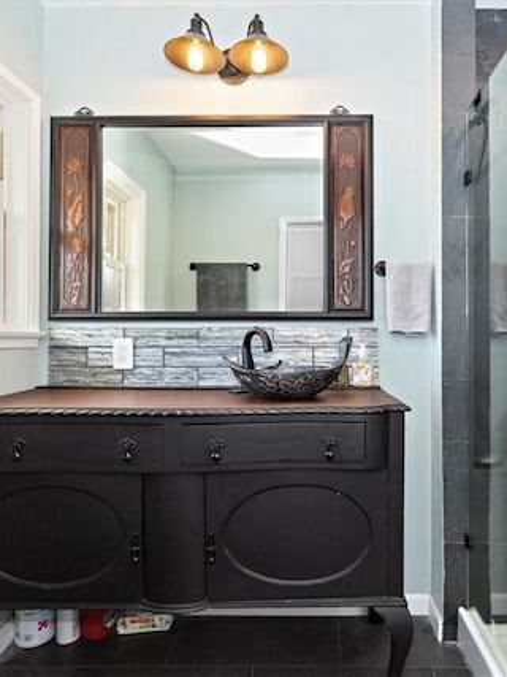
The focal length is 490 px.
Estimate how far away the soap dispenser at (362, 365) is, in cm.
187.2
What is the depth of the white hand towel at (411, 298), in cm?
182.1
